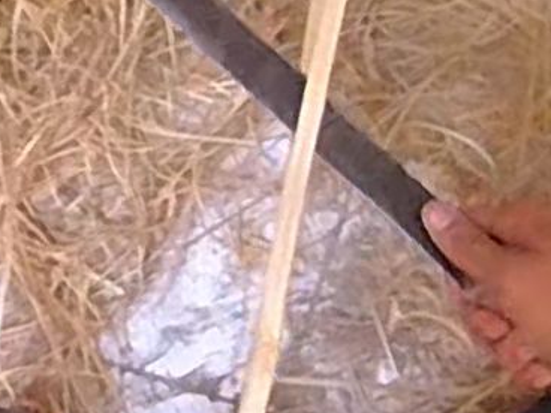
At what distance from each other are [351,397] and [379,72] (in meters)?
0.273

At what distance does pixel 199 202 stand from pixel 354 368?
0.180 metres

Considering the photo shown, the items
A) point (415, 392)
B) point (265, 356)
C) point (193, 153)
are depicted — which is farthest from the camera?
point (193, 153)

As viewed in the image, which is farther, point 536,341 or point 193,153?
point 193,153

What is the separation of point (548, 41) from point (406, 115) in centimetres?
13.2

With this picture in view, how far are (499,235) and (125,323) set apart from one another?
0.343m

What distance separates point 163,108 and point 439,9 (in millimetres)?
255

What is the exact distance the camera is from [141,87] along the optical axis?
32.27 inches

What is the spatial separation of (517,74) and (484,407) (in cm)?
27.1

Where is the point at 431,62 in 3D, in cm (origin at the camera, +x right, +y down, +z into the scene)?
(13.3, -12.2, 81.2)

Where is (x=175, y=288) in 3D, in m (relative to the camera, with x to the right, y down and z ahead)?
(-0.078, 0.064, 0.768)

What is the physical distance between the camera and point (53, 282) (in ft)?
2.463

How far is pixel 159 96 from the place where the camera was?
824 millimetres

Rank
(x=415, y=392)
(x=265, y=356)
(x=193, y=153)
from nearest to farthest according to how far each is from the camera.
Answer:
(x=265, y=356)
(x=415, y=392)
(x=193, y=153)

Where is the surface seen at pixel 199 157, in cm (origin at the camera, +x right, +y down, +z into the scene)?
(-6.1, -4.0, 79.0)

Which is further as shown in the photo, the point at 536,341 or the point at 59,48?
the point at 59,48

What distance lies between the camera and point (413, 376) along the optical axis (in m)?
0.719

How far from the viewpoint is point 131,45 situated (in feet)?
2.670

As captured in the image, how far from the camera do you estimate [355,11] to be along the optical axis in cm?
83.1

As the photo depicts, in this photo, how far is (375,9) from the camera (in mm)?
829

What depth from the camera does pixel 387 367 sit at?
72.6 cm

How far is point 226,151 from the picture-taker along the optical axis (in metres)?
0.811

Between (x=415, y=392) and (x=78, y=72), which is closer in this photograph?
(x=415, y=392)
